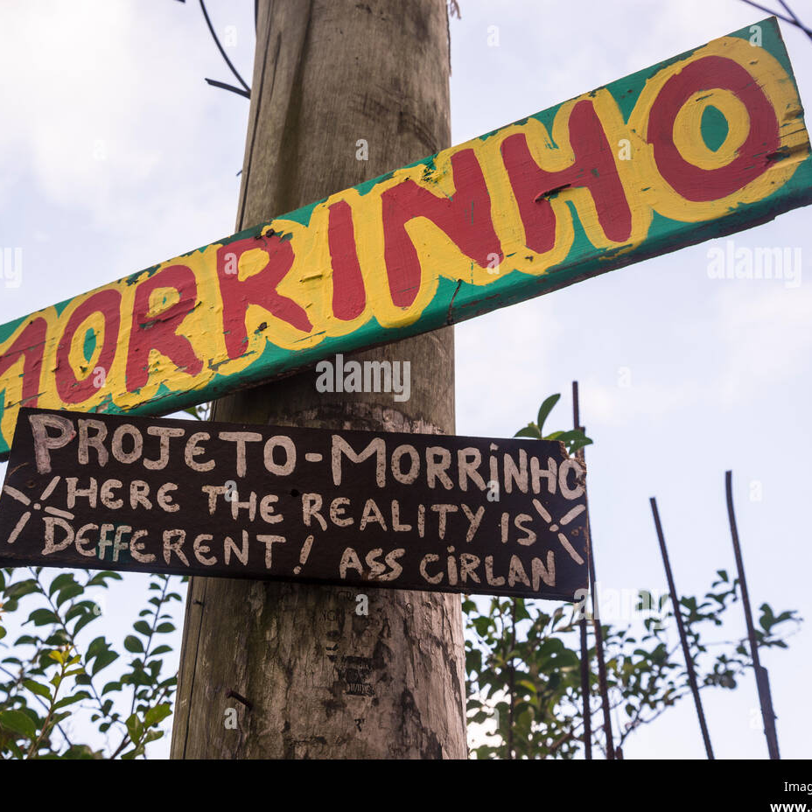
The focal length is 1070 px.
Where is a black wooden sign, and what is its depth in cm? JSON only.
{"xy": [295, 504], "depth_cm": 93.7}
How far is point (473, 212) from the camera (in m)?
1.026
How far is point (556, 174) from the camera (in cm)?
101.0
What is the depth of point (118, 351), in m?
1.131
